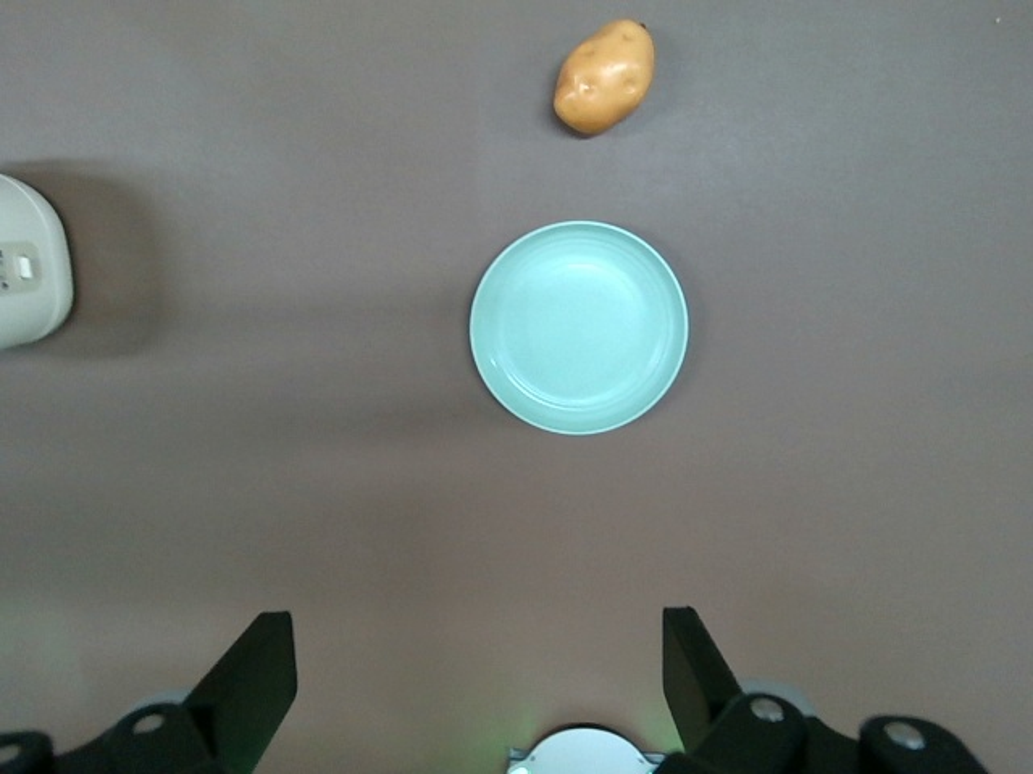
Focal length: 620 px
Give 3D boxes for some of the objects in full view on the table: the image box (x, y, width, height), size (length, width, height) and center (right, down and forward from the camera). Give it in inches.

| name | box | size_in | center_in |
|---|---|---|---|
| turquoise plate | [470, 221, 219, 213] | [7.6, 7.5, 0.7] | [2.2, -2.1, 22.8] |

